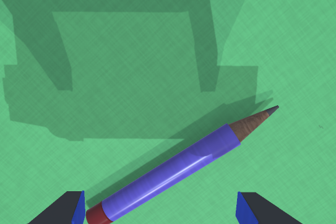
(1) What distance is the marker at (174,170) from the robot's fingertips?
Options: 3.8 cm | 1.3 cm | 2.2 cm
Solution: 3.8 cm
